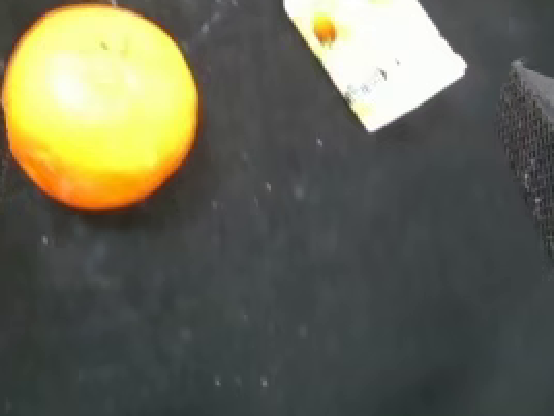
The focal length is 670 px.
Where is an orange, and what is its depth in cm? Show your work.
Pixel: (98, 75)
Opposite edges: (100, 5), (100, 208)
Size in pixels = 208 - 5 = 203 px
Real size ~ 7.3 cm
Distance from the camera = focal length * real size / size in pixels = 670 * 7.3 / 203 = 24.1 cm
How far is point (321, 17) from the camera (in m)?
0.322
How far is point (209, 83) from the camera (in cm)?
31.4
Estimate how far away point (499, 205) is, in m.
0.341
